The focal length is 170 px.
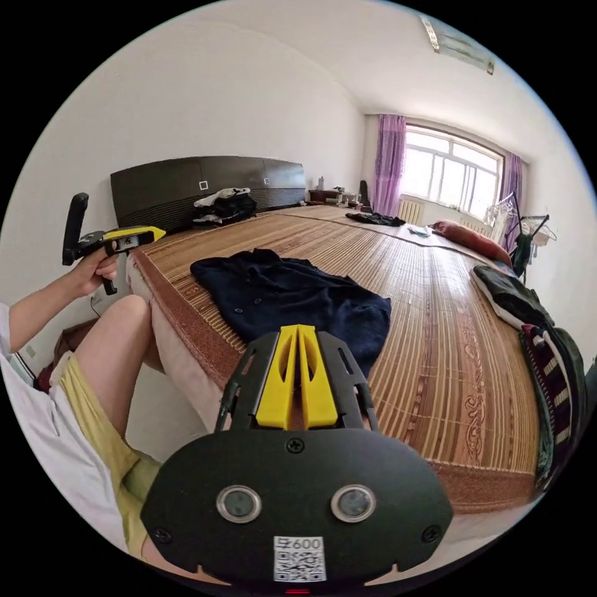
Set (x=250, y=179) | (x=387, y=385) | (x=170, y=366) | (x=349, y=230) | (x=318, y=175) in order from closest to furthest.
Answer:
(x=387, y=385) → (x=170, y=366) → (x=349, y=230) → (x=250, y=179) → (x=318, y=175)

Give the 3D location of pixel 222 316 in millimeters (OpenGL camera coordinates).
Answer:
(-171, -23, -368)

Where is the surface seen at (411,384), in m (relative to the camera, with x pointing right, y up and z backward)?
(0.190, -0.133, -0.243)

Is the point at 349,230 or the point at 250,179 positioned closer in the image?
the point at 349,230

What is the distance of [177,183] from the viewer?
102.5 cm

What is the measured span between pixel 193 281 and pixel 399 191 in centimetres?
461.5

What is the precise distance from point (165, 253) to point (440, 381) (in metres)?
1.122

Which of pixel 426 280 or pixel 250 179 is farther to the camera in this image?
pixel 250 179

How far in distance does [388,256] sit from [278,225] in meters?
0.702

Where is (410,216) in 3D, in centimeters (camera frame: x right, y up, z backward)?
(267.3, 214.0, -341.1)

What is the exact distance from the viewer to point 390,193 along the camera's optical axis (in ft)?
10.845

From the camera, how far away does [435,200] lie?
115.30 inches

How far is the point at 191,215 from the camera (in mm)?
1225

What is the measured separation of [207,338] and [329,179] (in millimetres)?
3447

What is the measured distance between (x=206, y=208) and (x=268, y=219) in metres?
0.490

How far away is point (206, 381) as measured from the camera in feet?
0.854

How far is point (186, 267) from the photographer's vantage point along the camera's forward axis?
579 mm

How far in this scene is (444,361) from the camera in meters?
0.256

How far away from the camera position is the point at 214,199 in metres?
1.033

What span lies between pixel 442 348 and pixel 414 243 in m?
0.887

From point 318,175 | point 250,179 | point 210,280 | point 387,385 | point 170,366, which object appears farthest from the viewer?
point 318,175

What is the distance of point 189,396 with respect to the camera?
0.291 metres

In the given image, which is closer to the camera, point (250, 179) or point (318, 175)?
point (250, 179)
